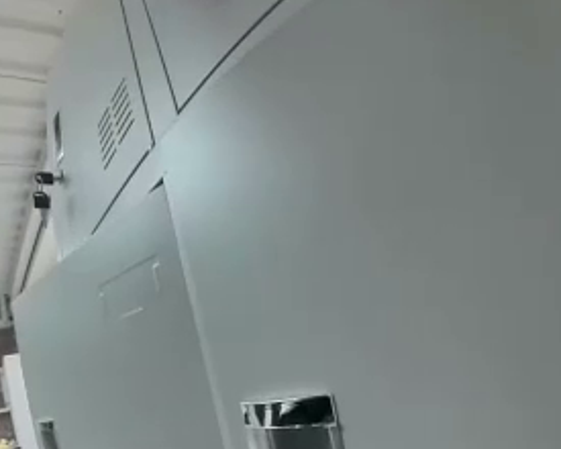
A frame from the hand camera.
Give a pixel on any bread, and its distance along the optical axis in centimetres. not in the image
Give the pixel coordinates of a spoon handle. no spoon handle in this image
Need depth of the handle at (296, 439) from the camera. Use centimetres. 11.1
Tell me the distance from the camera to the spot at pixel (460, 315). Use centimetres. 9.1
What's the depth of the spot at pixel (225, 221) in this frame in centimetres? 16.3
